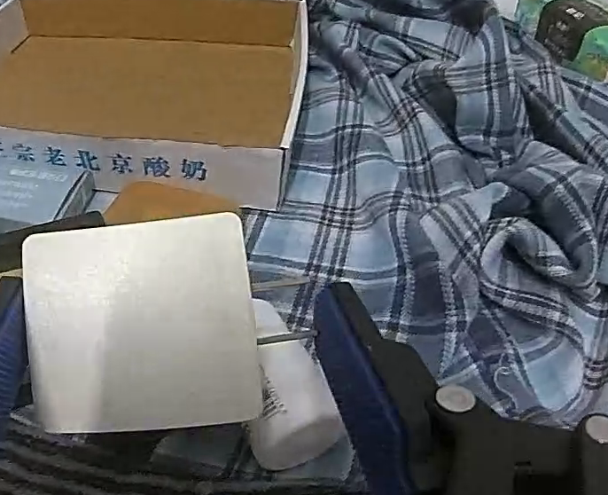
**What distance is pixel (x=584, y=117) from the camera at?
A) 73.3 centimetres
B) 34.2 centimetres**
B) 34.2 centimetres

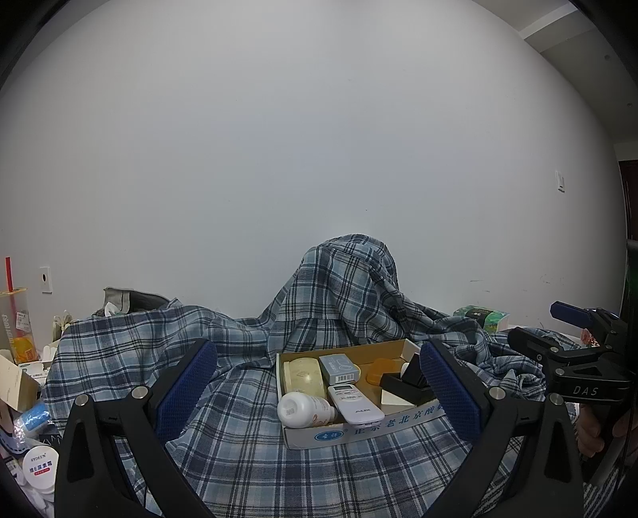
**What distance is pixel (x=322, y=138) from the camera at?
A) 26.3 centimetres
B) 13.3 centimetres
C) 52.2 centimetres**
C) 52.2 centimetres

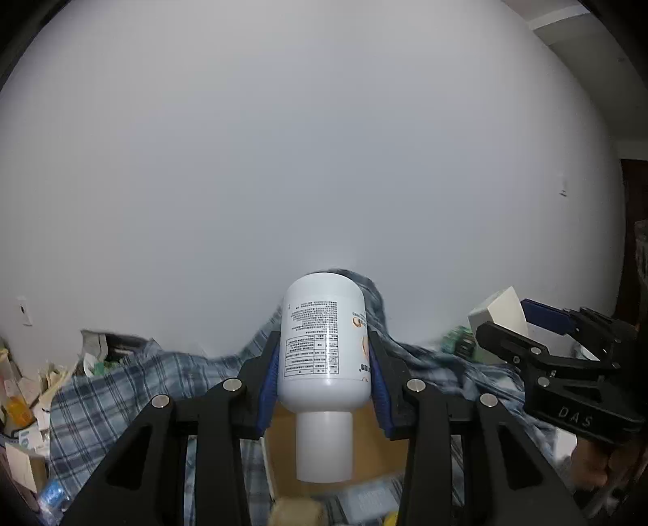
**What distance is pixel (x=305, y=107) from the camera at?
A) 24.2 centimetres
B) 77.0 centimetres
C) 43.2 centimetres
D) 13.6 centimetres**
C) 43.2 centimetres

